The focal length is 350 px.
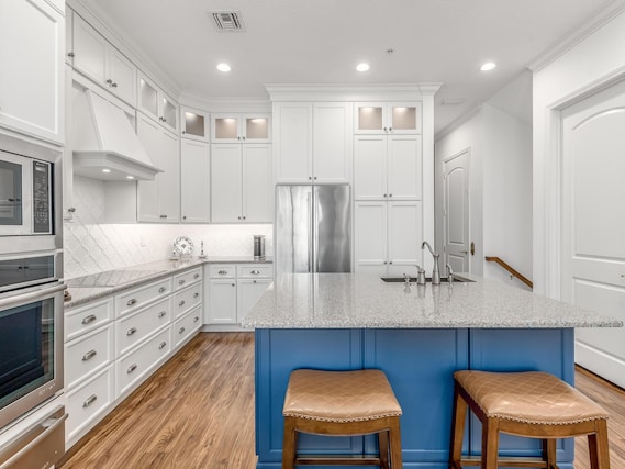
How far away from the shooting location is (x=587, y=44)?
9.81 feet

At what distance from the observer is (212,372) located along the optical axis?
10.4ft

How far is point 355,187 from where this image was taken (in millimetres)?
4209

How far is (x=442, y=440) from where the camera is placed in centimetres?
173

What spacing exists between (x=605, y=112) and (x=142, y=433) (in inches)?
165

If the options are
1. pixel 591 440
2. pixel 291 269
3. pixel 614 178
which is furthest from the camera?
pixel 291 269

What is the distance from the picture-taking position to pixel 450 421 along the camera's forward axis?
171 centimetres

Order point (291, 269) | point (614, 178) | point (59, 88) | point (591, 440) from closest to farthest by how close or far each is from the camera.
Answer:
1. point (591, 440)
2. point (59, 88)
3. point (614, 178)
4. point (291, 269)

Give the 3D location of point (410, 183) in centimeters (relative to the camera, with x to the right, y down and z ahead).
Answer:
(117, -61, 420)

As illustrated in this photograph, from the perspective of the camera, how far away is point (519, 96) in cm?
423

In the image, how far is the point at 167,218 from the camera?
3.91m

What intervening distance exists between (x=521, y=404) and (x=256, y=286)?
3.37 metres

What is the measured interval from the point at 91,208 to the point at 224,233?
2009mm

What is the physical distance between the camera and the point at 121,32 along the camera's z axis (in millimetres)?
2956

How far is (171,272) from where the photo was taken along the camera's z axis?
333 cm

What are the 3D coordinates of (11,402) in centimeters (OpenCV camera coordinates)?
(-114, 64, 131)

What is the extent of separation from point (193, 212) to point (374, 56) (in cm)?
276

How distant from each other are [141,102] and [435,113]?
4010 millimetres

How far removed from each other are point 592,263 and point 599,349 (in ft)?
2.41

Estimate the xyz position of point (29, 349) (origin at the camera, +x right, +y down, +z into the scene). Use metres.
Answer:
(-1.14, 0.47, 1.40)

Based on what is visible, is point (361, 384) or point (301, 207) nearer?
point (361, 384)

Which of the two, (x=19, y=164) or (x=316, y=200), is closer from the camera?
(x=19, y=164)
